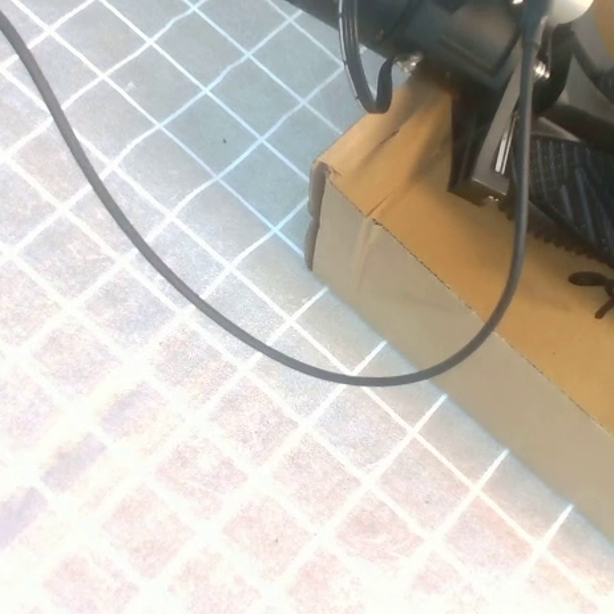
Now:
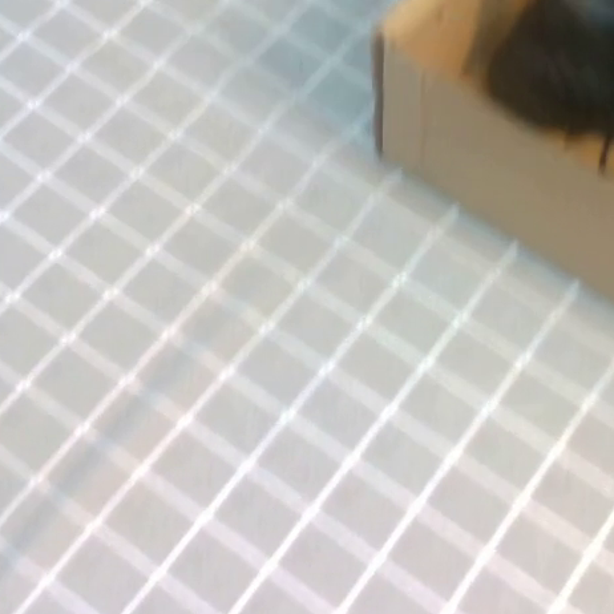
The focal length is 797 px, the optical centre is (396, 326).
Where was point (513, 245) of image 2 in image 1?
[441, 395]
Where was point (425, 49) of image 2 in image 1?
[368, 173]
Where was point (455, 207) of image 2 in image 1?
[384, 346]
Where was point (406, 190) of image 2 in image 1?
[328, 313]
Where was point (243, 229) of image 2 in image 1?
[130, 339]
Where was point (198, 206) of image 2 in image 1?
[79, 304]
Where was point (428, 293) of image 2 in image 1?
[338, 443]
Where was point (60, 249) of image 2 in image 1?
out of view
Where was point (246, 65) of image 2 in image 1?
[160, 132]
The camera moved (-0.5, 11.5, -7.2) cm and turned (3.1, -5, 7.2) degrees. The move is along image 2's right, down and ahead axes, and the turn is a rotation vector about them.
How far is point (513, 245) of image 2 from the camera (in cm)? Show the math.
Same point in image 1: (441, 395)
Lens distortion: small
With the camera's turn undone = (441, 395) rotated by (-3.1, 5, -7.2) degrees = (523, 429)
Parallax in y = 429 − 245 = 184 px
Pixels from centre = 429 − 326 = 103 px
Depth = (focal length × move down − pixels from centre × move ahead) ÷ parallax = (797 × 11.5 − 103 × (-7.2)) ÷ 184 = (9165.5 − (-741.6)) ÷ 184 = 9907.1 ÷ 184 = 53.8 cm
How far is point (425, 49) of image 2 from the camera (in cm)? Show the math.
Same point in image 1: (368, 173)
Lens distortion: small
With the camera's turn undone = (368, 173) rotated by (-3.1, 5, -7.2) degrees = (421, 218)
Parallax in y = 218 − 49 = 169 px
Pixels from centre = 218 − 326 = -108 px
Depth = (focal length × move down − pixels from centre × move ahead) ÷ parallax = (797 × 11.5 − (-108) × (-7.2)) ÷ 169 = (9165.5 − 777.6) ÷ 169 = 8387.9 ÷ 169 = 49.6 cm
